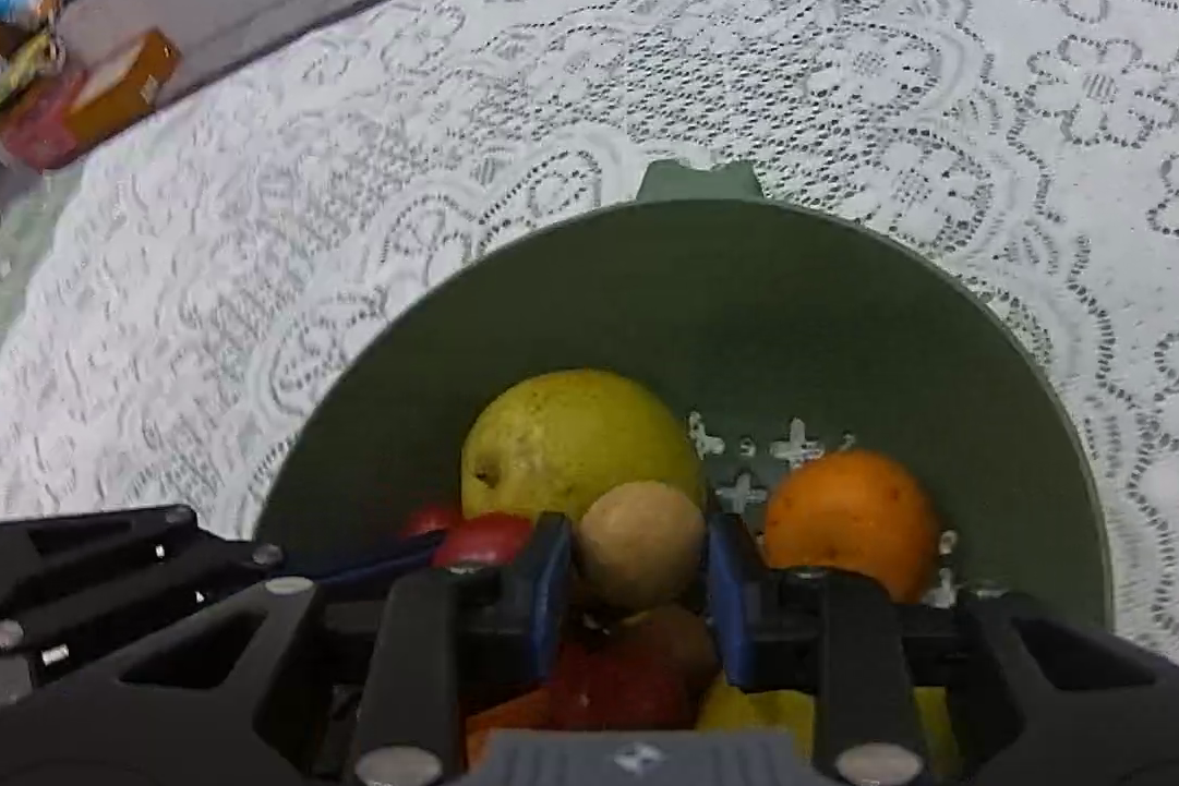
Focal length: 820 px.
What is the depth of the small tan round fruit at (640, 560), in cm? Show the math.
Actual span ≈ 2.3 cm
Edge pixels: (640, 482), (640, 609)
Span in pixels = 609 - 482 = 127 px
Distance from the camera = focal length * actual span / span in pixels = 820 * 2.3 / 127 = 14.9 cm
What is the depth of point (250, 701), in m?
0.063
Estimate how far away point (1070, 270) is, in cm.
23.9
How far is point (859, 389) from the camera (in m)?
0.207
